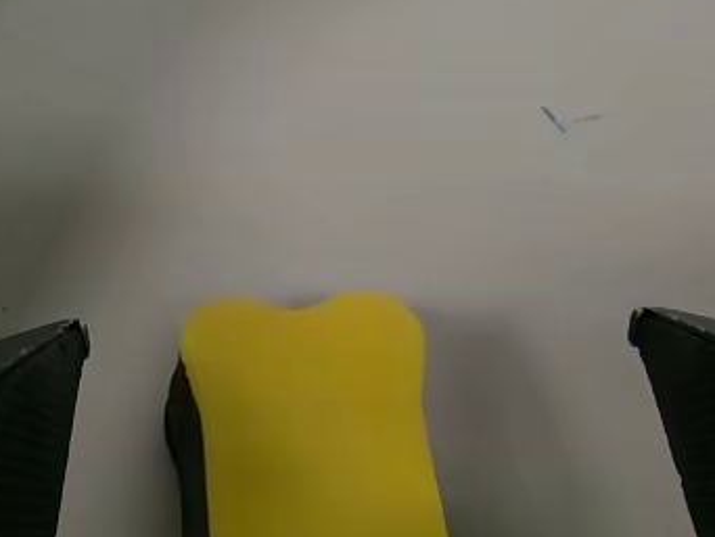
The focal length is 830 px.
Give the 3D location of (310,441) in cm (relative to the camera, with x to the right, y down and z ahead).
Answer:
(-0.6, 2.3, 10.8)

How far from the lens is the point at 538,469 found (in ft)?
0.409

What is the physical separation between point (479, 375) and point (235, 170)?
0.164 ft

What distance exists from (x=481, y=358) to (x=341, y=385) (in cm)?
2.7

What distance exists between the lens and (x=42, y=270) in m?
0.119

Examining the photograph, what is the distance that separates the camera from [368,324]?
120mm

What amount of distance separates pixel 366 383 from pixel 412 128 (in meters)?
0.048

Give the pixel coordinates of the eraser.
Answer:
[318,527]

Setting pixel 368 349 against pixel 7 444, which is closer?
pixel 7 444

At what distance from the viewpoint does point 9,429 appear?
7.3 centimetres

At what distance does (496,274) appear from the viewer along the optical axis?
0.135 m

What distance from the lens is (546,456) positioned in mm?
125

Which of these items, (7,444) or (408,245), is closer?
(7,444)

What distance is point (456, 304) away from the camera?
0.435ft

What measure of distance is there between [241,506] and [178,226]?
0.151 ft

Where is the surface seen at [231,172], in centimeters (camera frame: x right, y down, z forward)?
(-2.0, -1.5, 13.1)

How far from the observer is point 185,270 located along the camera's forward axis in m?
0.126
